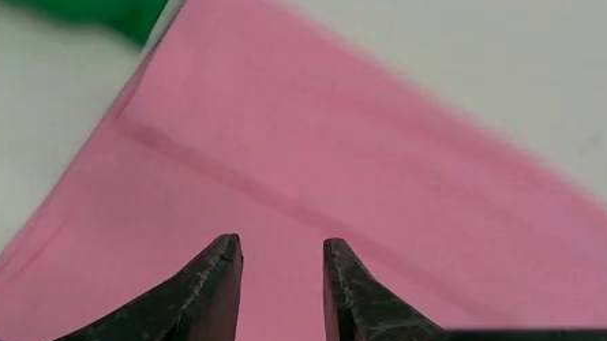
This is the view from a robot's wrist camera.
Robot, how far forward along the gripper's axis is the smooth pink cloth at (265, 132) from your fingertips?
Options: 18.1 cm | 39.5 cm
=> 18.1 cm
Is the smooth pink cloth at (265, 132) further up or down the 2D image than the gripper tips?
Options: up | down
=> up
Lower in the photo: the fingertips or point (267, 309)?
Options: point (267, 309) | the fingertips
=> point (267, 309)
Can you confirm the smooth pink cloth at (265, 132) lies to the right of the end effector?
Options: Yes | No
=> No
